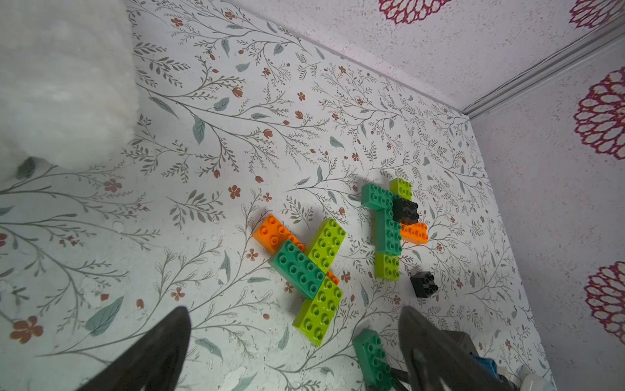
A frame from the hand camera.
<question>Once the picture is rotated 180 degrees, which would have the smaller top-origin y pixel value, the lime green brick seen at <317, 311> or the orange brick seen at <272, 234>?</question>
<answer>the lime green brick</answer>
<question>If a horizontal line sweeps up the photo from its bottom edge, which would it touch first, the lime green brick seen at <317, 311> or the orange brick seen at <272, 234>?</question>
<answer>the lime green brick</answer>
